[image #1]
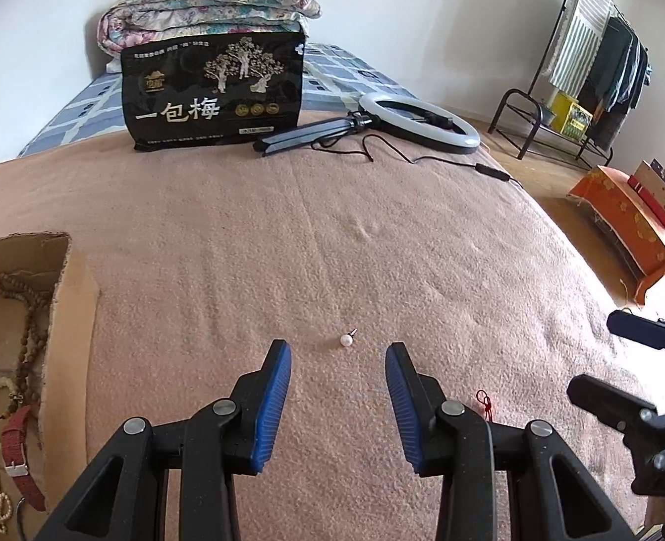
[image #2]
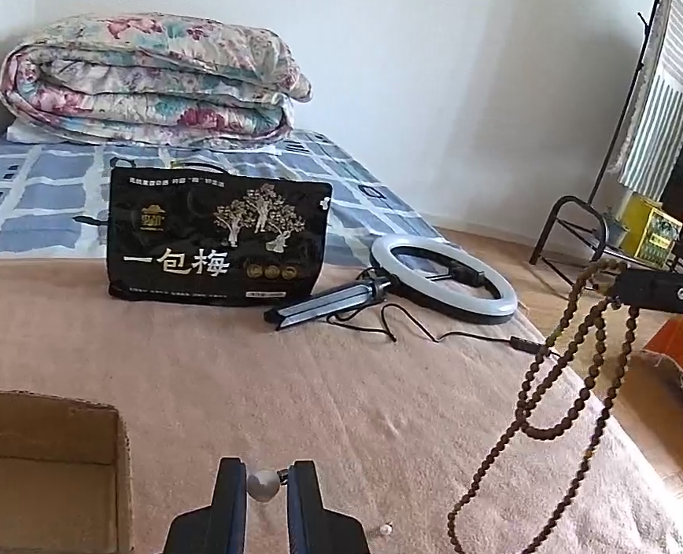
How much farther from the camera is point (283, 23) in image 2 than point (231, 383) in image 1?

1309 mm

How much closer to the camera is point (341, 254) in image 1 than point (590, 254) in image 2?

2208 mm

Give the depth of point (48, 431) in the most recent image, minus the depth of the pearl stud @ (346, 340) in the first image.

62 mm

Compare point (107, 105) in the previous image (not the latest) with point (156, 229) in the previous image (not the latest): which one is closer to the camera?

Point (156, 229) in the previous image (not the latest)

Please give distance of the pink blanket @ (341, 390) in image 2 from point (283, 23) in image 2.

1425 mm

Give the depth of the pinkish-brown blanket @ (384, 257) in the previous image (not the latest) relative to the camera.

281 mm

